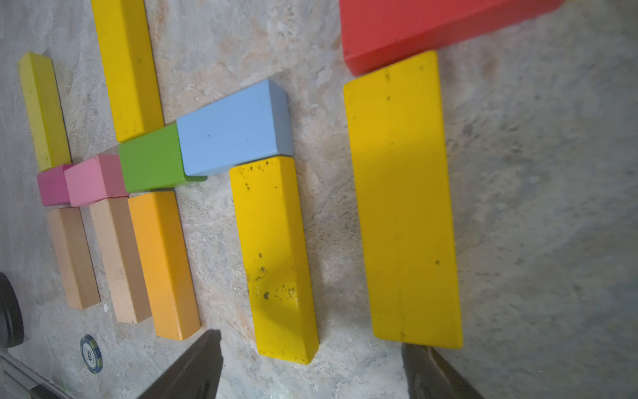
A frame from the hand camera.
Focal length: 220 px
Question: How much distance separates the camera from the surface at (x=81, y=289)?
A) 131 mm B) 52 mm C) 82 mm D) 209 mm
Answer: D) 209 mm

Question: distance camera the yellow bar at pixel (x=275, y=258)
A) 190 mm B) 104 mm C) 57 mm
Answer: B) 104 mm

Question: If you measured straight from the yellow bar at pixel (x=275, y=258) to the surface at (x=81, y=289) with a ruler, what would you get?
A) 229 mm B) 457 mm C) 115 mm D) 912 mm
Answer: A) 229 mm

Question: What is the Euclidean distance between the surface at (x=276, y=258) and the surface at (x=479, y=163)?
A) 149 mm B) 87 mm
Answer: B) 87 mm

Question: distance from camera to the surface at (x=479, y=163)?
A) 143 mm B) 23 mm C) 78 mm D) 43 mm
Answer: C) 78 mm

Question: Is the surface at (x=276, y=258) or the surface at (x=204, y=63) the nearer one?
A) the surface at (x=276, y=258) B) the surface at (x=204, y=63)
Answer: A) the surface at (x=276, y=258)

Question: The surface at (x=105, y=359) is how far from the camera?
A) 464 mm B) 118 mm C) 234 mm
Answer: C) 234 mm

